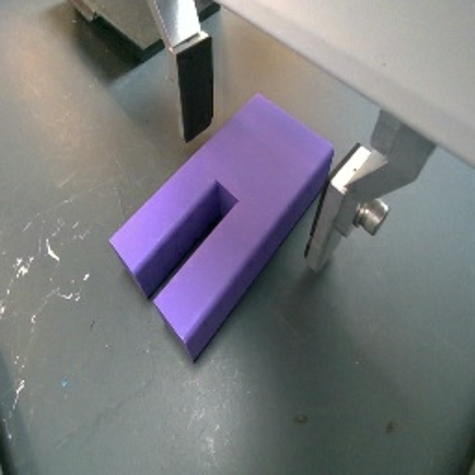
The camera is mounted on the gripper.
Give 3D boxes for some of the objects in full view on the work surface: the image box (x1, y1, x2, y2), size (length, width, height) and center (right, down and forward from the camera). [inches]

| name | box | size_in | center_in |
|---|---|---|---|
| purple U-shaped block | [111, 95, 334, 360] | [3.9, 2.1, 0.8] | [-0.1, -0.4, 5.6] |

